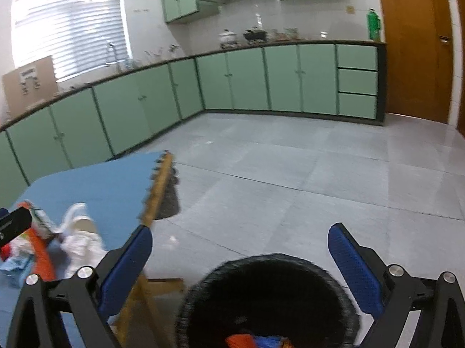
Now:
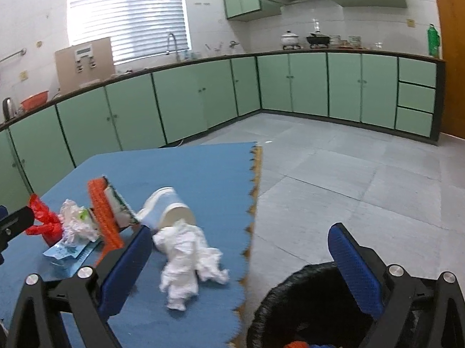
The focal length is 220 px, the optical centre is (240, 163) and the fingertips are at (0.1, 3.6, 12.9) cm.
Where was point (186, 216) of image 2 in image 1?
[86, 226]
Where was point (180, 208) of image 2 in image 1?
[83, 220]
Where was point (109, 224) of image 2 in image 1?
[35, 239]
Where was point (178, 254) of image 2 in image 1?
[75, 256]
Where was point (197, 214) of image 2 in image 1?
[106, 223]
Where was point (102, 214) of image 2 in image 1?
[28, 230]
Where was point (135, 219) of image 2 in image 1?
[52, 232]
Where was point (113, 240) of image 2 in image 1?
[40, 252]
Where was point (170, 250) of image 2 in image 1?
[69, 253]
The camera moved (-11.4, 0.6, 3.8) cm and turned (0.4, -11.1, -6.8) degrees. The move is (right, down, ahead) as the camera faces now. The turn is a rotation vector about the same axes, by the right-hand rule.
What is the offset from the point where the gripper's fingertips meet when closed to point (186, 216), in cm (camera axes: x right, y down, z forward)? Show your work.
Same point in image 1: (86, 226)
Lens distortion: too large to triangulate
Estimated depth ≈ 25.9 cm
Right of the camera ≈ -6.7 cm
Down from the camera ≈ 6.6 cm
Offset = (right, down, depth) - fingertips = (-6.7, 6.6, 25.9) - (0.1, 3.6, 12.9) = (-6.8, 3.0, 13.0) cm
Between the fingers? no
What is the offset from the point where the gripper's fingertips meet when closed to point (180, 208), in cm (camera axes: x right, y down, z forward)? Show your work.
Same point in image 1: (83, 220)
Lens distortion: too large to triangulate
Estimated depth ≈ 25.2 cm
Right of the camera ≈ -7.2 cm
Down from the camera ≈ 5.5 cm
Offset = (right, down, depth) - fingertips = (-7.2, 5.5, 25.2) - (0.1, 3.6, 12.9) = (-7.3, 1.9, 12.3) cm
Between the fingers? no
